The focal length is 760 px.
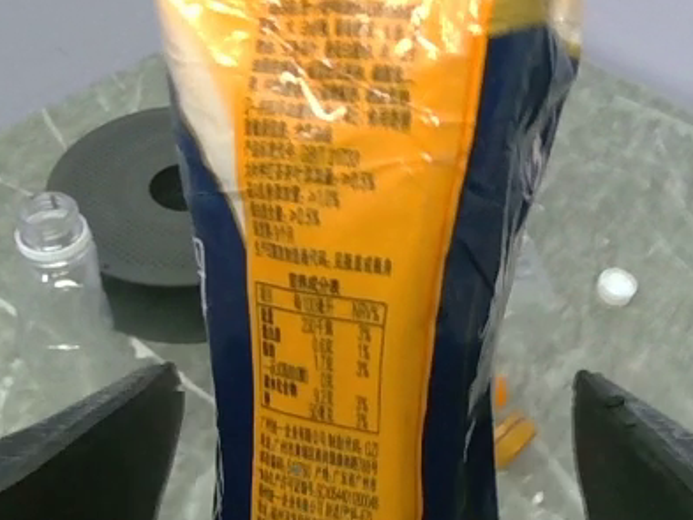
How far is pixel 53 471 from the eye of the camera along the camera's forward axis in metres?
0.100

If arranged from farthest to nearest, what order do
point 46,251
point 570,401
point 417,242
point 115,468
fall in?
1. point 570,401
2. point 46,251
3. point 115,468
4. point 417,242

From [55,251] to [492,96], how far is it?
0.307 metres

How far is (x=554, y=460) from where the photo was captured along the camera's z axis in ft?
1.675

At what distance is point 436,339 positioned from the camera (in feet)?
0.323

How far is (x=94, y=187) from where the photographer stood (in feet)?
1.889

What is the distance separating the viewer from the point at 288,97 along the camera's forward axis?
9.5 cm

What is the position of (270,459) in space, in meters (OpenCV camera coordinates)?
(-0.010, 0.027, 0.104)

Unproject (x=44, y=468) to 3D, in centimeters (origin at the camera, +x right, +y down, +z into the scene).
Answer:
(-3.8, 2.6, 9.7)

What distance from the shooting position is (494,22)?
0.302 feet

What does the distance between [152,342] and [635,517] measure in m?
0.494

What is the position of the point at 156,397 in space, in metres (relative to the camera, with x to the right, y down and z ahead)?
(-0.034, 0.025, 0.139)

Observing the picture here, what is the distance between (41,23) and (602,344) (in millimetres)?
565

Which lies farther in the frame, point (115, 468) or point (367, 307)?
point (115, 468)

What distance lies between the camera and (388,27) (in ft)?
0.304

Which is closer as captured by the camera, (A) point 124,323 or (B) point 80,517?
(B) point 80,517

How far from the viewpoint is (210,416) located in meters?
0.523

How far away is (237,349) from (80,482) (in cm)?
3.0

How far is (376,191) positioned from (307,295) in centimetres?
1.6

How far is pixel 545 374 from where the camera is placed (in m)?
0.561

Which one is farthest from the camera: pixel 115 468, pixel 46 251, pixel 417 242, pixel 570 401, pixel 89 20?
pixel 89 20

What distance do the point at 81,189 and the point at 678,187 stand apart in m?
0.540

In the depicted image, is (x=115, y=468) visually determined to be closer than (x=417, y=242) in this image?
No
